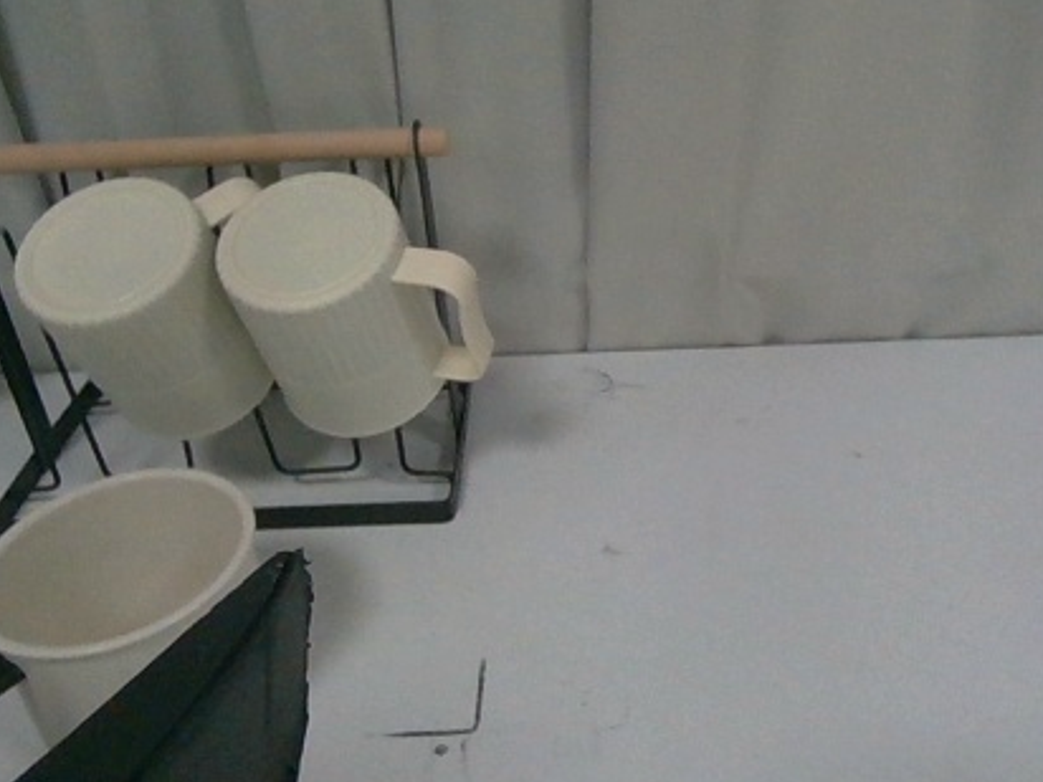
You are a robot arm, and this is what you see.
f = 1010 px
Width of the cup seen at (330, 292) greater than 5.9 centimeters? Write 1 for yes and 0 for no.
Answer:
1
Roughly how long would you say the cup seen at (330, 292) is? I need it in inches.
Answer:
It's about 4.7 inches long.
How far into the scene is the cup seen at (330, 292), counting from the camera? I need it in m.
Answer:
It's about 0.394 meters away.
